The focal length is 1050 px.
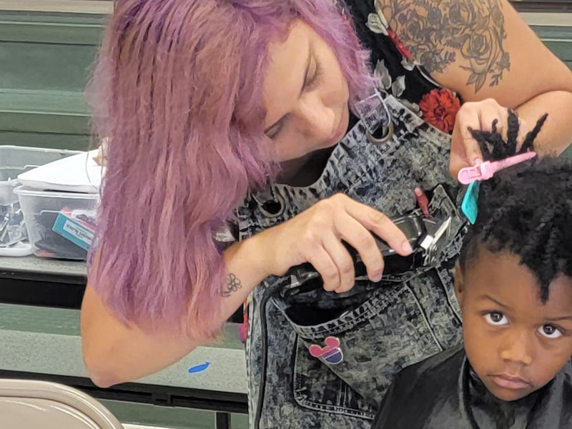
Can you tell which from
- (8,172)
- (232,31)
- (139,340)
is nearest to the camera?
(232,31)

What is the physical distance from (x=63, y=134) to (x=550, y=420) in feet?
8.09

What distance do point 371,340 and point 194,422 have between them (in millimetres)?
1765

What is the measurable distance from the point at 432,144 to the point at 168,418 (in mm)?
1913

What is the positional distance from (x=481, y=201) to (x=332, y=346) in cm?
28

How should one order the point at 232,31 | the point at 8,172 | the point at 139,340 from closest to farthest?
the point at 232,31 < the point at 139,340 < the point at 8,172

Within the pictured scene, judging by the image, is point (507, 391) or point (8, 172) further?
point (8, 172)

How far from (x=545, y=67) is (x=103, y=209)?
48 centimetres

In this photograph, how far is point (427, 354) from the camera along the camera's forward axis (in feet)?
3.64

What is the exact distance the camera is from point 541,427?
0.97 m

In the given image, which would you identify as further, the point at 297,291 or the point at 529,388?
the point at 297,291

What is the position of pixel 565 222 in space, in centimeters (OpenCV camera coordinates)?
(23, 1, 84)

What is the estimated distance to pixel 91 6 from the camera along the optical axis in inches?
132

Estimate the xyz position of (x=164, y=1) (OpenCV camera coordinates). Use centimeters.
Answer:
(-9, -16, 81)

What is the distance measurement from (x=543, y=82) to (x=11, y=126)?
2.45 m

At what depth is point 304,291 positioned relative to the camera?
109cm

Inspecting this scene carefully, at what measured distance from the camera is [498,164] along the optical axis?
35.2 inches

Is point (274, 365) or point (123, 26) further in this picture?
point (274, 365)

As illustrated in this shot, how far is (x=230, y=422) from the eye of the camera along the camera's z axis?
7.43ft

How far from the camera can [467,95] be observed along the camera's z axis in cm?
106

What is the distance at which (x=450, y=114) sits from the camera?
41.2 inches

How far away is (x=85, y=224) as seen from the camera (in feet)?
6.08

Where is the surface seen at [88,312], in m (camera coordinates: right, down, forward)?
(-0.19, 0.09, 1.03)
